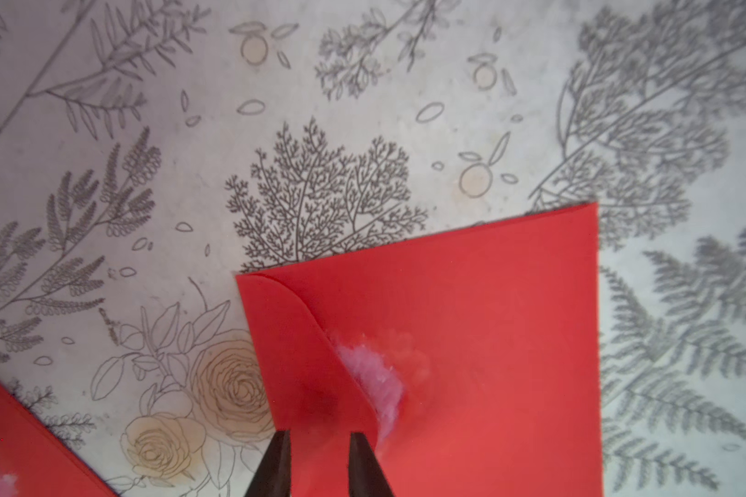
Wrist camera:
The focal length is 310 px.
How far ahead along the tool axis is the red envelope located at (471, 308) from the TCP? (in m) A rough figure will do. 0.02 metres
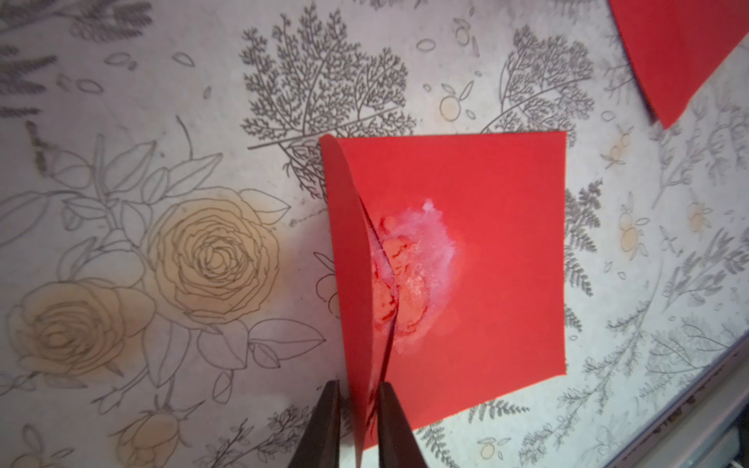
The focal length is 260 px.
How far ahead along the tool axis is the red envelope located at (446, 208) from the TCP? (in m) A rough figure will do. 0.03 metres
